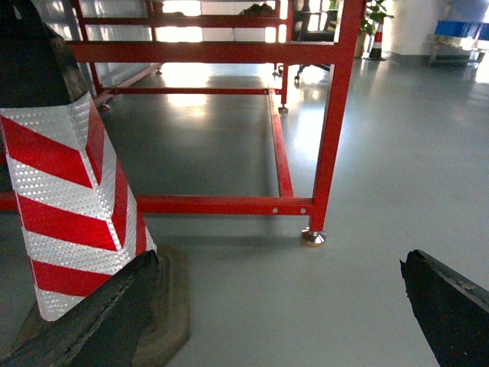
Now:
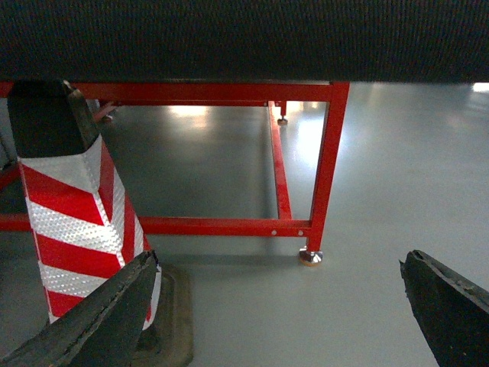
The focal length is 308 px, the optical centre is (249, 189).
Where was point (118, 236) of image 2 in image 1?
[107, 201]
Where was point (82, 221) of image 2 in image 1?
[68, 182]
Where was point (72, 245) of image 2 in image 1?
[58, 208]
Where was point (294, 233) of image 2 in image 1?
[296, 211]
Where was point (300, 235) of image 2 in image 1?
[303, 213]
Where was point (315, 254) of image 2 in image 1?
[318, 235]
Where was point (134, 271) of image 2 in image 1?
on the gripper
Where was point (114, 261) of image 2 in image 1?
[104, 229]
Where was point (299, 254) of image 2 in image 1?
[301, 235]
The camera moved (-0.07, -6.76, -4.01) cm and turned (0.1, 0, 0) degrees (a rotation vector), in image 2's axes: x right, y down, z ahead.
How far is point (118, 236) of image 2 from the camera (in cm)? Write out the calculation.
Match in image 1: (107, 201)
Lens distortion: small
Without the rotation = (107, 201) rotated by (-0.1, 0, 0) degrees = (107, 202)
Disparity in y = 202 − 236 = -34 px
Pixels from centre = 202 − 189 = 13 px
Depth = (focal length × move down − pixels from centre × move ahead) / disparity = (308 × (-6.76) − 13 × (-4.01)) / (-34) = (-2082.08 − (-52.13)) / (-34) = -2029.95 / (-34) = 59.7 cm
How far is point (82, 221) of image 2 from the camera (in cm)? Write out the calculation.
Match in image 1: (68, 182)
Lens distortion: small
Without the rotation = (68, 182) rotated by (-0.1, 0, 0) degrees = (68, 183)
Disparity in y = 183 − 221 = -38 px
Pixels from centre = 183 − 189 = -6 px
Depth = (focal length × move down − pixels from centre × move ahead) / disparity = (308 × (-6.76) − (-6) × (-4.01)) / (-38) = (-2082.08 − 24.06) / (-38) = -2106.14 / (-38) = 55.4 cm
